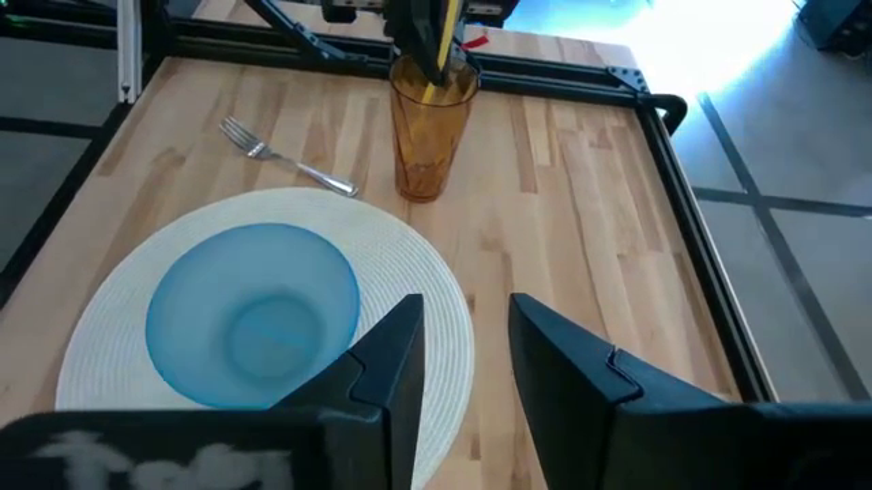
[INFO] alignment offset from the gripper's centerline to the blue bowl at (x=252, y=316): Left: 0.189 metres; down: 0.166 metres
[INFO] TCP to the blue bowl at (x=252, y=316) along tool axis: 0.285 metres
